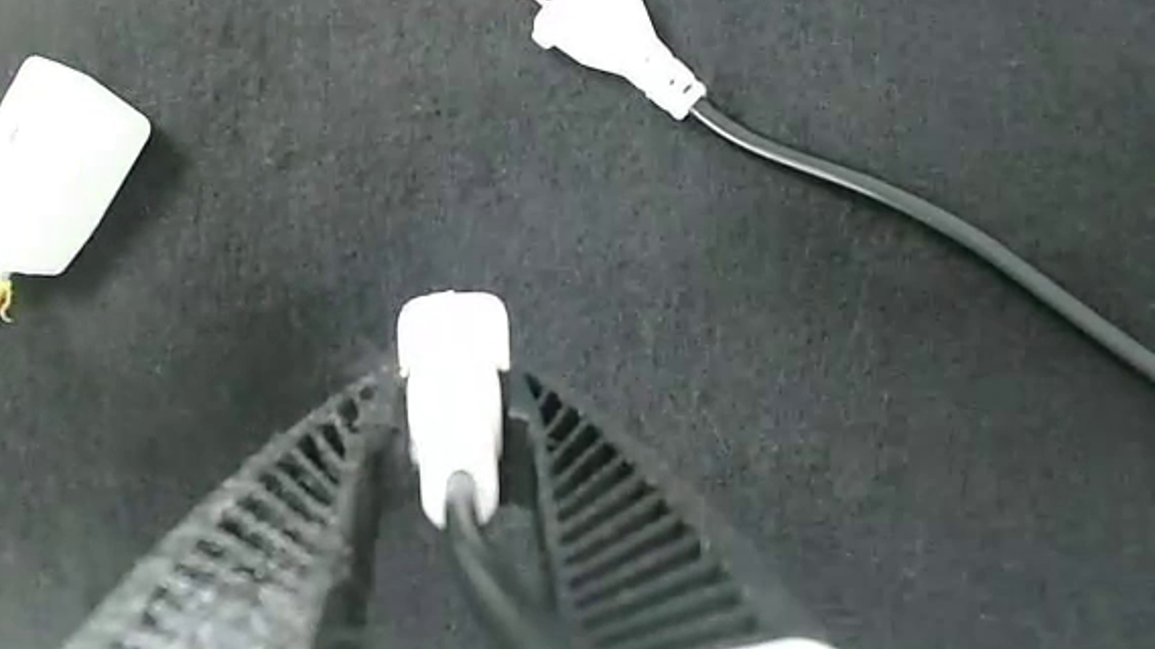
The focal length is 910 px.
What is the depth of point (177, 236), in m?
0.23
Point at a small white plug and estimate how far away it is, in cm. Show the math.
Pixel: (455, 390)
Edges: (407, 410), (502, 405)
Apparent size = sqrt((502 - 407)**2 + (410 - 405)**2) = 95 px
Real size ~ 1.3 cm
Distance from the camera = focal length * real size / apparent size = 910 * 1.3 / 95 = 12.5 cm
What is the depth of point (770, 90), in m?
0.20
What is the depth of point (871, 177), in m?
0.19
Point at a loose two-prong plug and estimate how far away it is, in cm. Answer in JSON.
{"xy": [605, 25], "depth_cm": 20.6}
